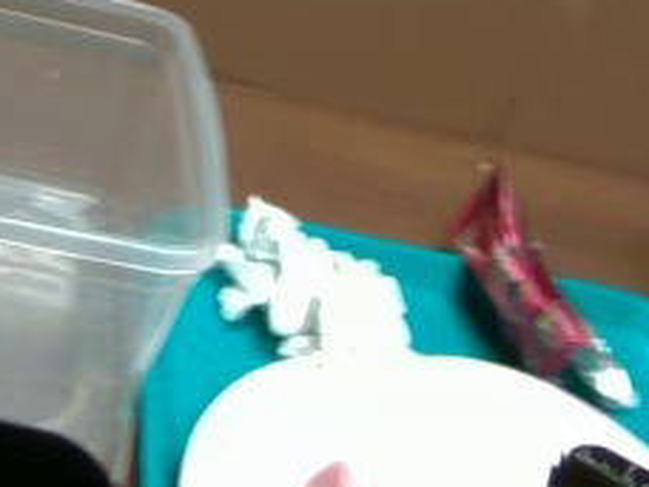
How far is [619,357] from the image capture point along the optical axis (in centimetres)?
50.4

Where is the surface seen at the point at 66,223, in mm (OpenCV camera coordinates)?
(-114, -8, 402)

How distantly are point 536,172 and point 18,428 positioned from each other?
0.488 metres

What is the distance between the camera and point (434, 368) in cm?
33.8

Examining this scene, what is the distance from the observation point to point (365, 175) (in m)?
0.580

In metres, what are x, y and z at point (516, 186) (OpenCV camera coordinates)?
(0.121, -0.039, 0.646)

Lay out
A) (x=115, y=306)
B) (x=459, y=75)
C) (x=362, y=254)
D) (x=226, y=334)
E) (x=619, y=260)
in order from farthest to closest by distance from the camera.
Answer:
(x=459, y=75) > (x=619, y=260) > (x=362, y=254) > (x=226, y=334) > (x=115, y=306)

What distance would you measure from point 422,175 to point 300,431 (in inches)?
11.59

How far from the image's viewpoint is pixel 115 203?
411 mm

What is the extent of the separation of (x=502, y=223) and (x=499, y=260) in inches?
1.15

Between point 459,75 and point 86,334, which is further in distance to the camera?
point 459,75

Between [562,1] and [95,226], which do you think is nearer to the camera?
[95,226]

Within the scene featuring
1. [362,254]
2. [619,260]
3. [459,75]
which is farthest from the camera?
[459,75]

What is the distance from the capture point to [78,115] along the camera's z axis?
39.9cm

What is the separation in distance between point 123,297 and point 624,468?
0.588 feet

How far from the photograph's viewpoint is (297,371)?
360 mm

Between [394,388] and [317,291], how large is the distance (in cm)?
7.9

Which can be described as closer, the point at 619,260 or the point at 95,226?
the point at 95,226

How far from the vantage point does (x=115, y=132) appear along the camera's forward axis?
15.84 inches

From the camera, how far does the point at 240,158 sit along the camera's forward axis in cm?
53.9

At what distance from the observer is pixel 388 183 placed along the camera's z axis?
1.914 ft

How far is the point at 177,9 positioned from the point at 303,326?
29.4cm

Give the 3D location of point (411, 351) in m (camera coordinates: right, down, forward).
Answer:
(0.036, 0.047, 0.437)
